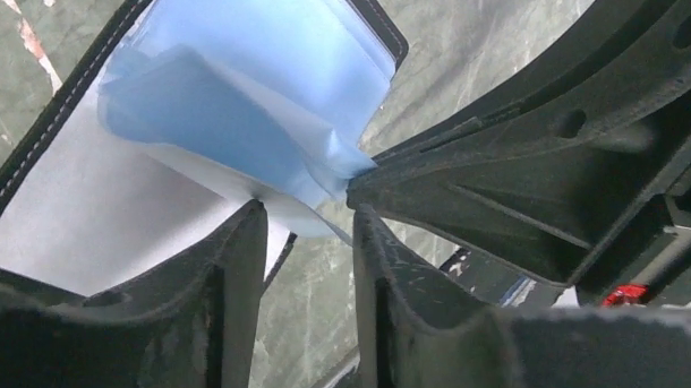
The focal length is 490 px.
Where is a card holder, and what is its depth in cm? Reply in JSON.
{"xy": [252, 25], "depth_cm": 16.9}
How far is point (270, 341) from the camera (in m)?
0.209
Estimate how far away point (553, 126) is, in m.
0.131
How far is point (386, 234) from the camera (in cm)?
11.1
